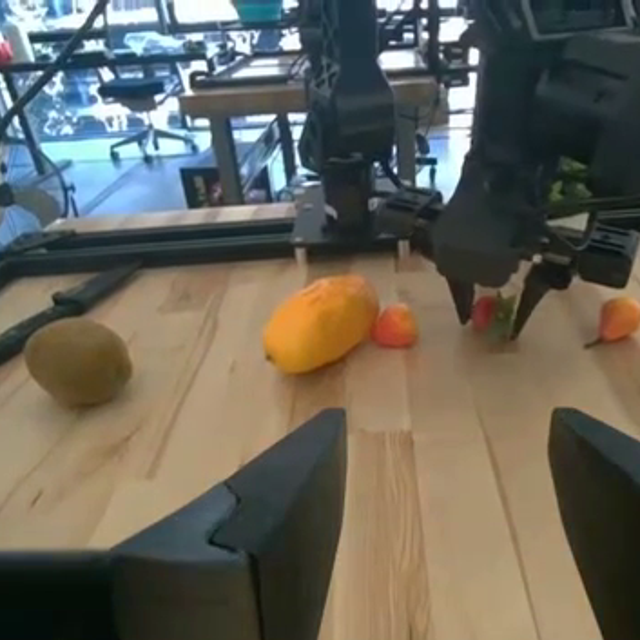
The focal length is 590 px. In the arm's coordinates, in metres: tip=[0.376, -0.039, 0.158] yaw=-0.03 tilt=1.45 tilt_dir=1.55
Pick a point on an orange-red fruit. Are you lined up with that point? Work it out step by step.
Orange-red fruit: at (394, 329)
Where the gripper would land if it went straight down: below the picture
Offset right in the picture ≈ -0.028 m
Offset up in the picture ≈ 0.306 m
Picture right, in the arm's axes = (cos(yaw), sin(yaw)) = (cos(-0.03), sin(-0.03)) = (1.000, -0.030)
Picture up, in the arm's axes = (-sin(yaw), cos(yaw)) = (0.030, 1.000)
Move = offset right × picture right + offset up × picture up = -0.028 × (1.000, -0.030) + 0.306 × (0.030, 1.000) = (-0.019, 0.307) m
New position = tip + move = (0.376, -0.039) + (-0.019, 0.307) = (0.357, 0.268) m
Length of the move = √((-0.019)² + 0.307²) = 0.308 m
Lined up (within 0.02 m)? 0.308 ≥ 0.02, so no
